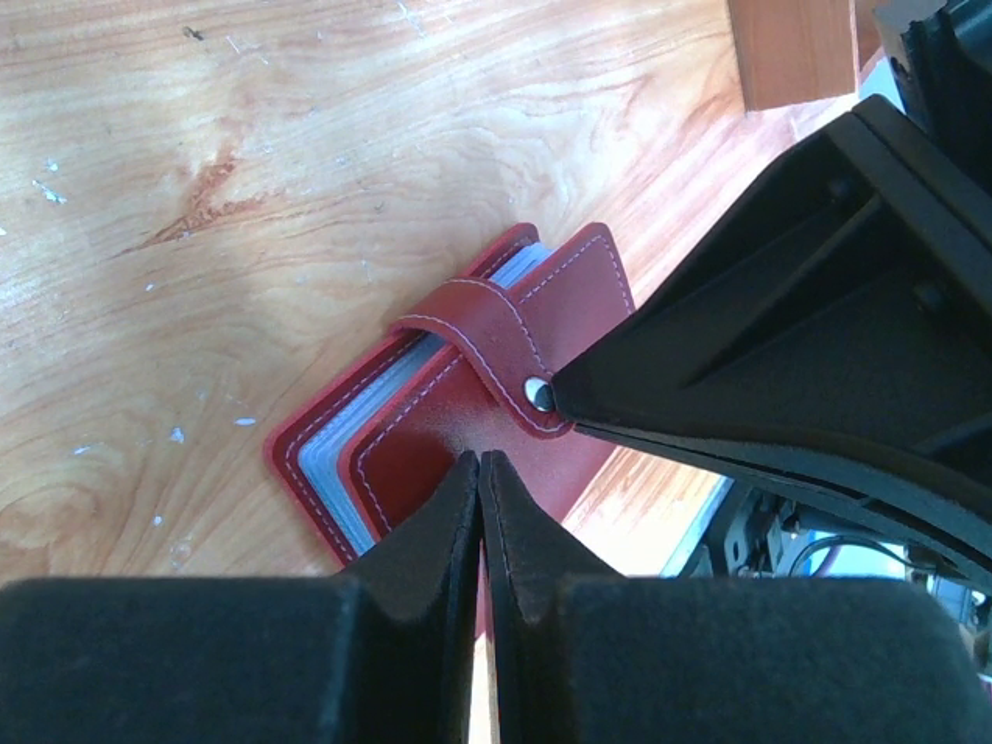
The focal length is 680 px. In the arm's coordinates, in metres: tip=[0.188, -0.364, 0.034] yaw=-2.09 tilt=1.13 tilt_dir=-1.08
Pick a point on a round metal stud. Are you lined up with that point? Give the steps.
Round metal stud: pixel (536, 388)
Going straight down, the gripper lands at: (479, 463)
Error right in the picture ≈ 0.014 m
Error up in the picture ≈ 0.017 m
Picture right, in the arm's axes = (cos(yaw), sin(yaw)) = (cos(-2.09), sin(-2.09)) = (-0.496, -0.868)
Picture up, in the arm's axes = (-sin(yaw), cos(yaw)) = (0.868, -0.496)
Move = error right × picture right + error up × picture up = 0.014 × (-0.496, -0.868) + 0.017 × (0.868, -0.496) = (0.008, -0.021) m
New position = tip + move = (0.188, -0.364) + (0.008, -0.021) = (0.196, -0.385) m
Distance to move = √(0.008² + (-0.021)²) = 0.022 m
Lined up (within 0.02 m)? 0.022 ≥ 0.02, so no
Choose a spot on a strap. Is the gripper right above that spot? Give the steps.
Strap: pixel (467, 312)
Going straight down, the gripper lands at: (479, 463)
Error right in the picture ≈ 0.000 m
Error up in the picture ≈ 0.034 m
Picture right, in the arm's axes = (cos(yaw), sin(yaw)) = (cos(-2.09), sin(-2.09)) = (-0.496, -0.868)
Picture up, in the arm's axes = (-sin(yaw), cos(yaw)) = (0.868, -0.496)
Move = error right × picture right + error up × picture up = 0.000 × (-0.496, -0.868) + 0.034 × (0.868, -0.496) = (0.030, -0.017) m
New position = tip + move = (0.188, -0.364) + (0.030, -0.017) = (0.218, -0.381) m
Distance to move = √(0.030² + (-0.017)²) = 0.034 m
Lined up (within 0.02 m)? 0.034 ≥ 0.02, so no
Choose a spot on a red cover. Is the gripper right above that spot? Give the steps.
Red cover: pixel (513, 330)
Going straight down, the gripper lands at: (479, 463)
Error right in the picture ≈ 0.009 m
Error up in the picture ≈ 0.031 m
Picture right, in the arm's axes = (cos(yaw), sin(yaw)) = (cos(-2.09), sin(-2.09)) = (-0.496, -0.868)
Picture up, in the arm's axes = (-sin(yaw), cos(yaw)) = (0.868, -0.496)
Move = error right × picture right + error up × picture up = 0.009 × (-0.496, -0.868) + 0.031 × (0.868, -0.496) = (0.022, -0.023) m
New position = tip + move = (0.188, -0.364) + (0.022, -0.023) = (0.210, -0.387) m
Distance to move = √(0.022² + (-0.023)²) = 0.032 m
Lined up (within 0.02 m)? 0.032 ≥ 0.02, so no
